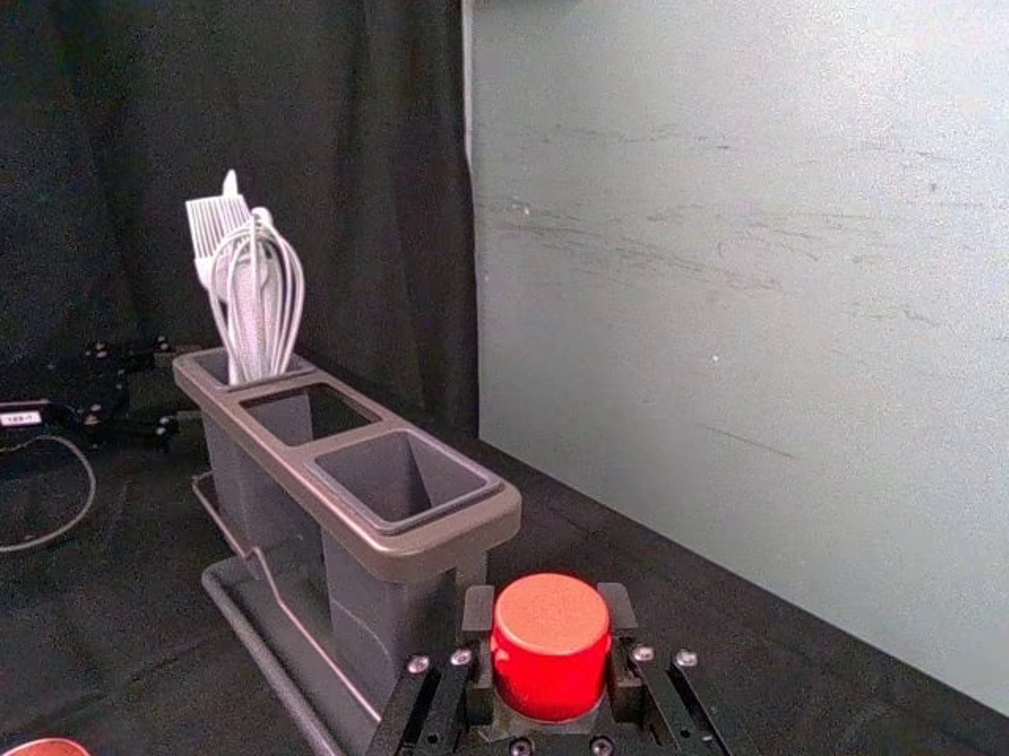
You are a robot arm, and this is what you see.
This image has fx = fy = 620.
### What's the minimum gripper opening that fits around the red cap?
2.7 cm, roughly.

